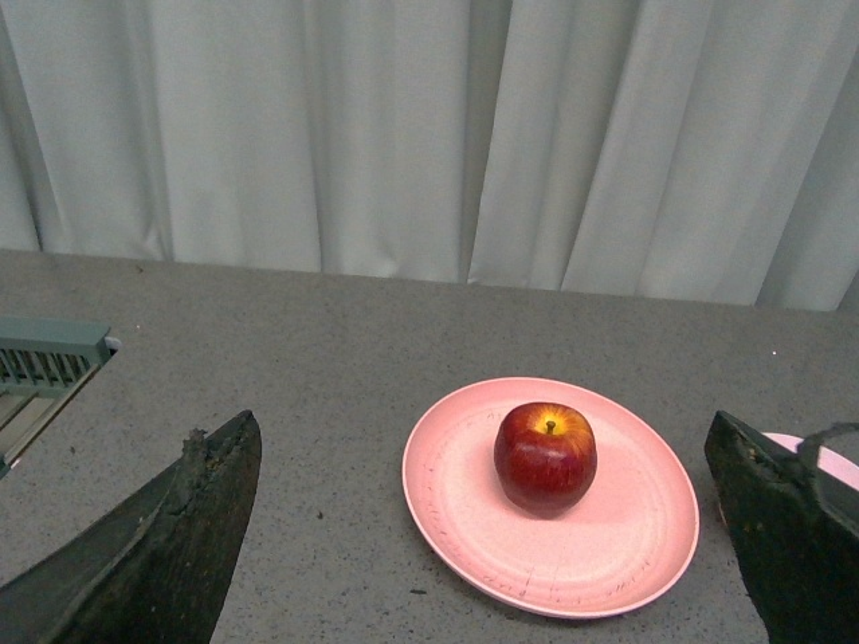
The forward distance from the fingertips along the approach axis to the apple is 21 centimetres.
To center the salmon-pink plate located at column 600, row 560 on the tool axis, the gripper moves 11 centimetres right and 27 centimetres down.
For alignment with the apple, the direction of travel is right.
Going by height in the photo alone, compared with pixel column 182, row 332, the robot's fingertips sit lower.
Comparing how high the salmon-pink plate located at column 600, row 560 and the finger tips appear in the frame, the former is lower.
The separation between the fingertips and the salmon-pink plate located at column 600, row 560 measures 34 centimetres.
